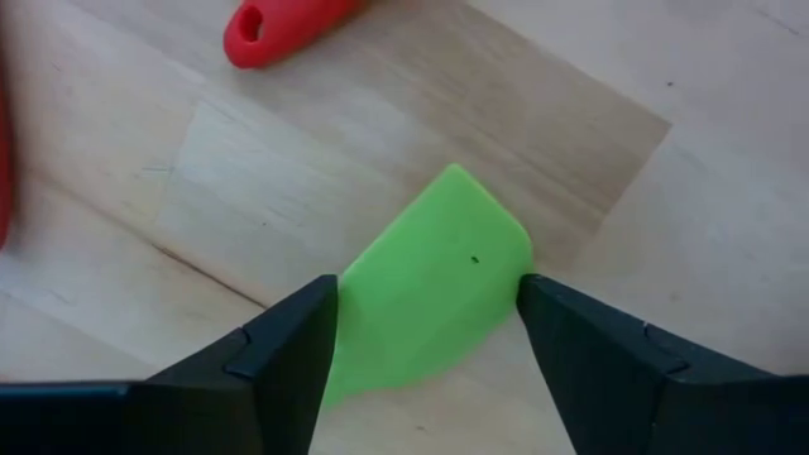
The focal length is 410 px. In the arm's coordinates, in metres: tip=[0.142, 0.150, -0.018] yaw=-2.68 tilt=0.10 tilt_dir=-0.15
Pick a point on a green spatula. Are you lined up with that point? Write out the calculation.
Green spatula: pixel (427, 285)
Going straight down, the gripper lands at: (442, 293)
Offset right in the picture ≈ -0.003 m
Offset up in the picture ≈ 0.005 m
Picture right, in the arm's axes = (cos(yaw), sin(yaw)) = (cos(-2.68), sin(-2.68)) = (-0.895, -0.445)
Picture up, in the arm's axes = (-sin(yaw), cos(yaw)) = (0.445, -0.895)
Move = offset right × picture right + offset up × picture up = -0.003 × (-0.895, -0.445) + 0.005 × (0.445, -0.895) = (0.005, -0.003) m
Goal = tip + move = (0.142, 0.150) + (0.005, -0.003) = (0.147, 0.147) m
Length of the move = √(0.005² + (-0.003)²) = 0.006 m
Lined up (within 0.02 m)? 0.006 < 0.02, so yes
